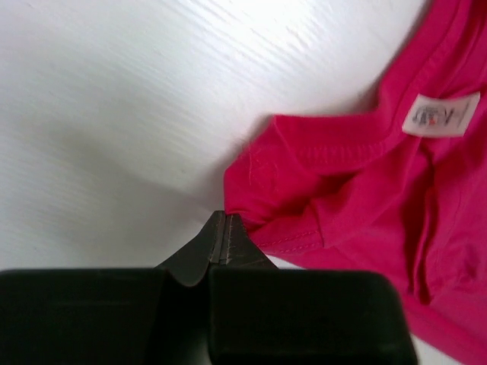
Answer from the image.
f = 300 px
Does the white label come in narrower than 0.9 cm? (yes/no)
Answer:
no
can you tell me if the magenta short-sleeved cloth t-shirt at (347, 192) is down or up from the white label in the picture?
Answer:
down
Toward which side of the frame must the magenta short-sleeved cloth t-shirt at (347, 192) be moved to get to the white label? Say left or right.
Answer:
right
